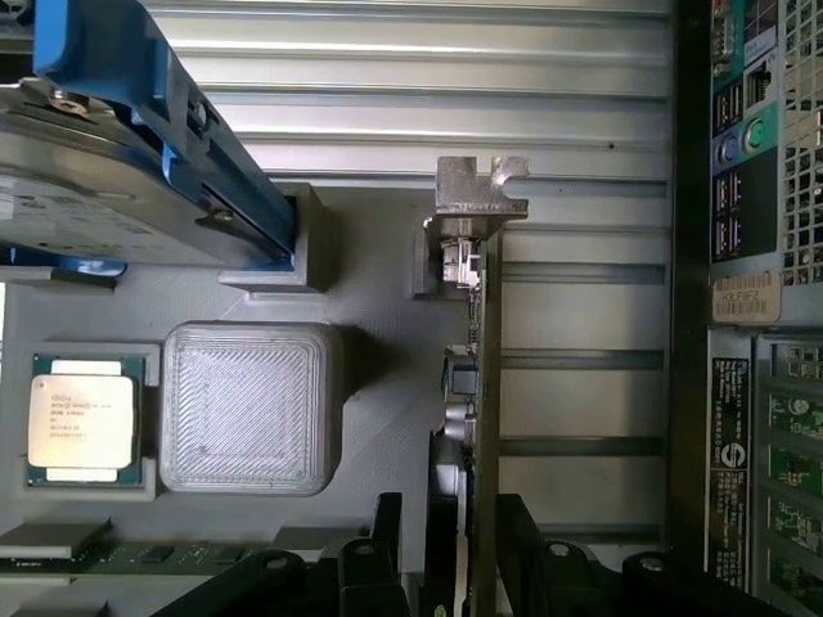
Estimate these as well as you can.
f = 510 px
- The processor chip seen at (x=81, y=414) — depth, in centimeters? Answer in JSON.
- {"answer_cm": 20.1}
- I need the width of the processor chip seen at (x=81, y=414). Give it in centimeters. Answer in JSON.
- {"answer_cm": 4.2}
